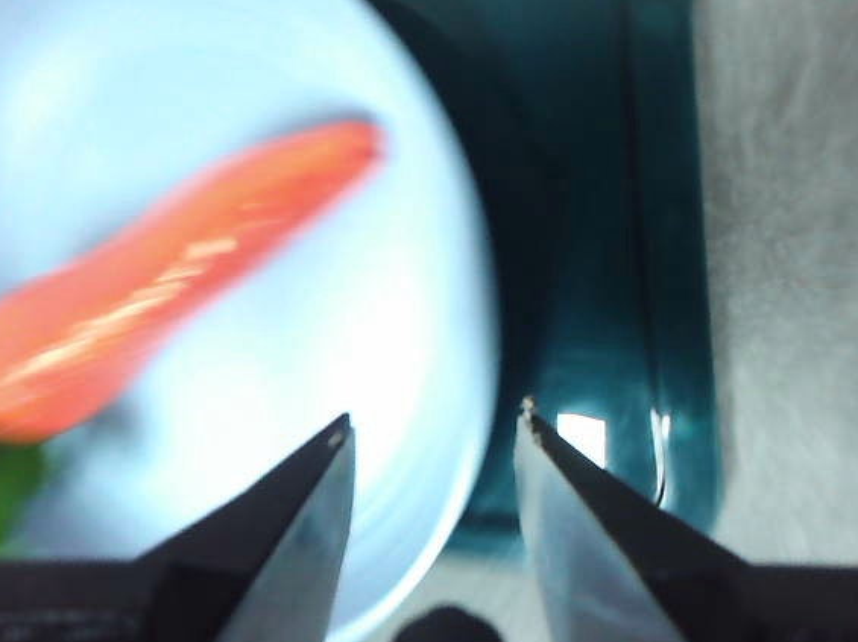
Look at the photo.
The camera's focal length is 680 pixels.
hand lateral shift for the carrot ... 8 centimeters left
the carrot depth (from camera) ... 18 centimeters
